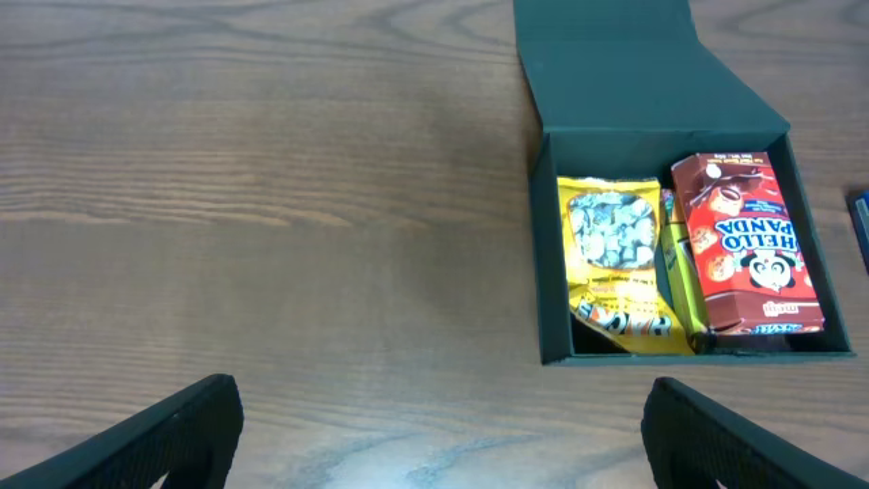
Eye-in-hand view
Input: Which way, left or right, should you tell someone standing in front of the camera and facing it to turn so the yellow candy bag located at (611,209) is straight ahead?
Output: left
Input: Dragging the red biscuit carton located at (755,283) to the left in the image: away from the centre or toward the centre?
Output: toward the centre
